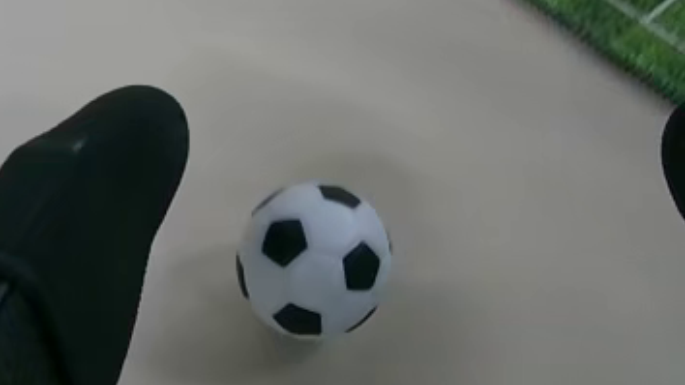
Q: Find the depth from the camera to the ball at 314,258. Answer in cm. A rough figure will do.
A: 10
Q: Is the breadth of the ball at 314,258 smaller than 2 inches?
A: Yes.
